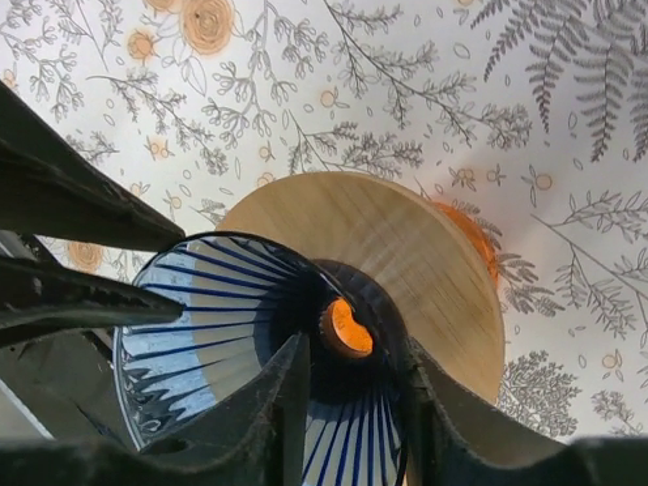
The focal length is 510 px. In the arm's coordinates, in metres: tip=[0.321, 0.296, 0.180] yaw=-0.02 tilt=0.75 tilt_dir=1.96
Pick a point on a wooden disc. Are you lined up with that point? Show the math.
Wooden disc: pixel (363, 221)
Where the gripper would land if it went straight down: (451, 260)
Gap right in the picture ≈ -0.005 m
Gap up in the picture ≈ 0.035 m
Picture right, in the arm's axes = (cos(yaw), sin(yaw)) = (cos(-0.02), sin(-0.02)) = (1.000, -0.020)
Picture up, in the arm's axes = (-sin(yaw), cos(yaw)) = (0.020, 1.000)
Move = gap right × picture right + gap up × picture up = -0.005 × (1.000, -0.020) + 0.035 × (0.020, 1.000) = (-0.004, 0.035) m
New position = tip + move = (0.321, 0.296) + (-0.004, 0.035) = (0.317, 0.331) m
Length of the move = √((-0.004)² + 0.035²) = 0.035 m
Lined up (within 0.02 m)? 0.035 ≥ 0.02, so no
